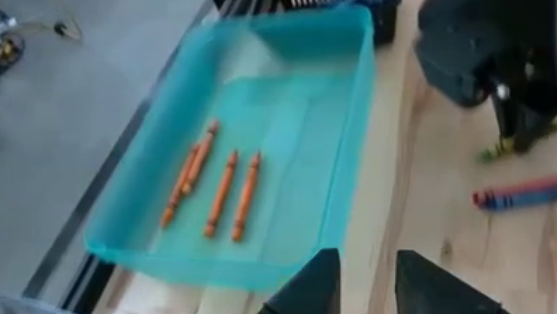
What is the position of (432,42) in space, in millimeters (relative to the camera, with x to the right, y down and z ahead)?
(91, -67, 264)

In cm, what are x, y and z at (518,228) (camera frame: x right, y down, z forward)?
(17.0, 5.0, 30.3)

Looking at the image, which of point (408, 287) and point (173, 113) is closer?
point (408, 287)

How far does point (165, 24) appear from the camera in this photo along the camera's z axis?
235.3cm

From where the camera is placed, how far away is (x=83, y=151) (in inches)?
77.21

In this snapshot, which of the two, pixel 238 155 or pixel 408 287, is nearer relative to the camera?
pixel 408 287

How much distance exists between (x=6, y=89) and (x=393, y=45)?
2521 mm

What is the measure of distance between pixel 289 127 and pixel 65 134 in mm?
1884

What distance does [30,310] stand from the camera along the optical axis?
0.379m

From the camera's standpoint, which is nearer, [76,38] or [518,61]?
[518,61]

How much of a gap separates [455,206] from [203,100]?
276mm

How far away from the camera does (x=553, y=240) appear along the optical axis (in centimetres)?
29.0

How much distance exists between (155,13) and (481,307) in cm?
257.9

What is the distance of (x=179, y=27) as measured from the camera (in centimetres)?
229.6

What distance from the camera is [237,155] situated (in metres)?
0.437

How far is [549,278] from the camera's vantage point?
27.6 cm

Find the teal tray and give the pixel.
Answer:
(339,117)

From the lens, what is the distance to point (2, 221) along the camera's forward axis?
6.132ft
